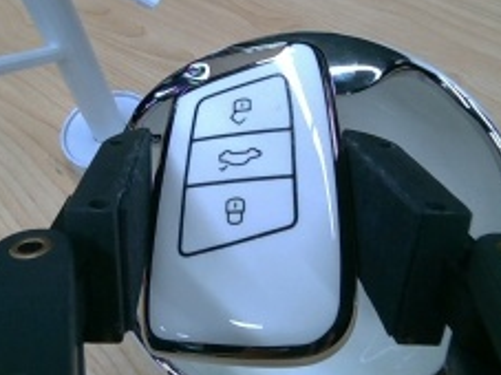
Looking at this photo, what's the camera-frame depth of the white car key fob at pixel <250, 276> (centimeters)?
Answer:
9.0
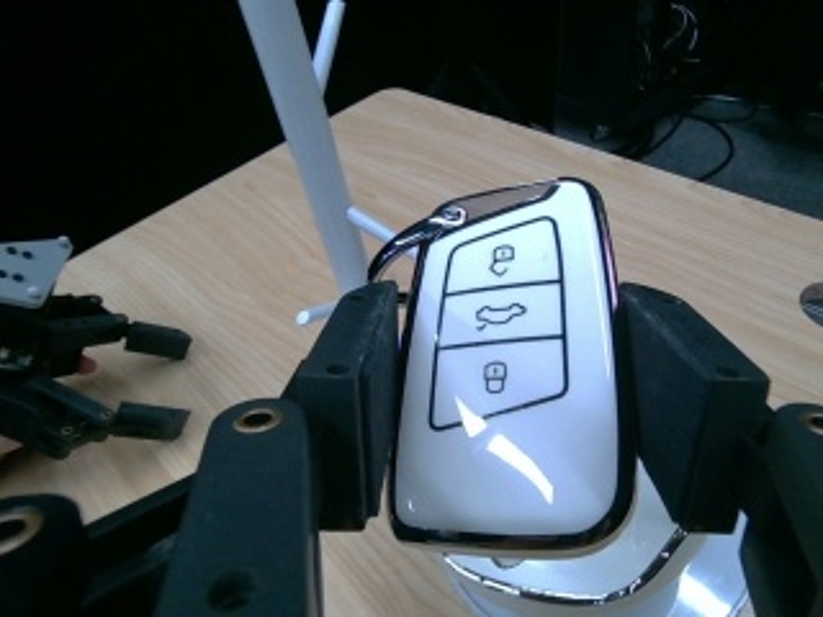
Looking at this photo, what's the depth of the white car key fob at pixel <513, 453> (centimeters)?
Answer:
9.1
